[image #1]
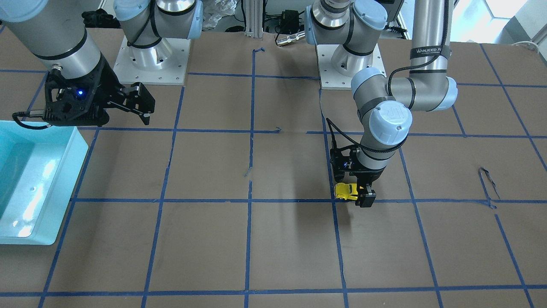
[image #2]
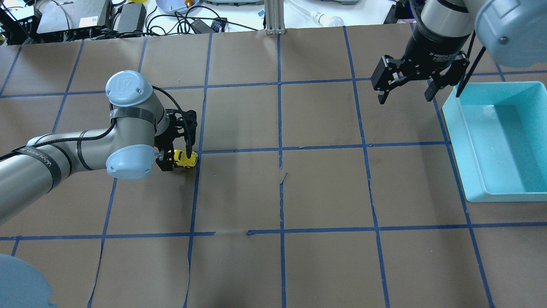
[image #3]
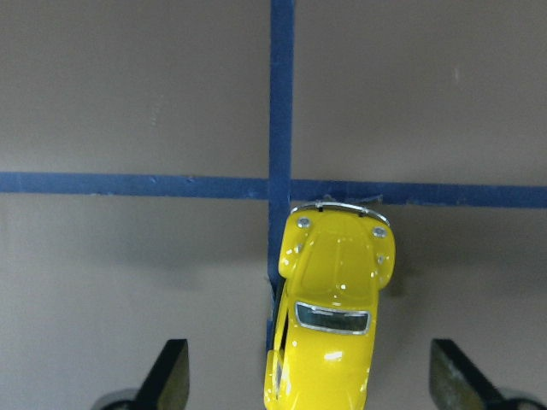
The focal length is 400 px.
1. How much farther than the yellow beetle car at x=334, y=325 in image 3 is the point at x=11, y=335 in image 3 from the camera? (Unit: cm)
4.8
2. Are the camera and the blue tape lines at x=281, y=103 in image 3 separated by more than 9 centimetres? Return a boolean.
true
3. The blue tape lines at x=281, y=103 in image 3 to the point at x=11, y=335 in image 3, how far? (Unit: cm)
18.1
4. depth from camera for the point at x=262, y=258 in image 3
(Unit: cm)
18.9
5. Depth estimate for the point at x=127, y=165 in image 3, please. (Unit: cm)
18.3
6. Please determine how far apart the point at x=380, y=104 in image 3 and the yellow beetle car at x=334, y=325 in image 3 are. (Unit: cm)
9.5
